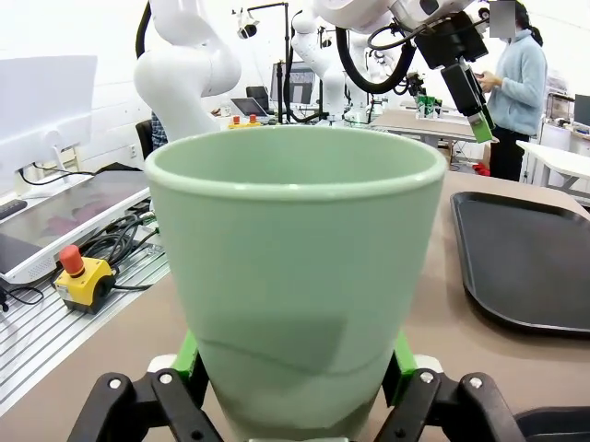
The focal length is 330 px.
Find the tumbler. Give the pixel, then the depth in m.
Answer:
(295, 275), 0.062 m

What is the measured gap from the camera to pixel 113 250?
0.55 m

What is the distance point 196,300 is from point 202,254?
0.02 meters

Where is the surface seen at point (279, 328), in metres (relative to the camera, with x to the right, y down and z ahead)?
(-0.003, 0.021, 0.069)

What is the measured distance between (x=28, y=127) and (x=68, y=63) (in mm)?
282

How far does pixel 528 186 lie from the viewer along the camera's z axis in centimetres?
60.6

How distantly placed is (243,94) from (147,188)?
3472mm

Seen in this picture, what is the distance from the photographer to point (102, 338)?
0.758 feet

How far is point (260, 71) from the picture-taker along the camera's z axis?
12.770 ft

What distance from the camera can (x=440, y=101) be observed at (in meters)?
1.75

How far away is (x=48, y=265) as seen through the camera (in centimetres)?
52.6

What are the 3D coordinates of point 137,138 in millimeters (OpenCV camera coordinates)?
(-1472, -839, 2779)

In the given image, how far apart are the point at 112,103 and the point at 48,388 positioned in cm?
290.1

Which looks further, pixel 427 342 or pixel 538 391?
pixel 427 342

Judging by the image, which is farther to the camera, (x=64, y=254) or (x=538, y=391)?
(x=64, y=254)

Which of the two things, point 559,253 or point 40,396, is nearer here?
point 40,396

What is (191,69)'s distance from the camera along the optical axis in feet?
1.74

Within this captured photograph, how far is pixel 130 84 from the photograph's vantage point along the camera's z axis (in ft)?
8.35
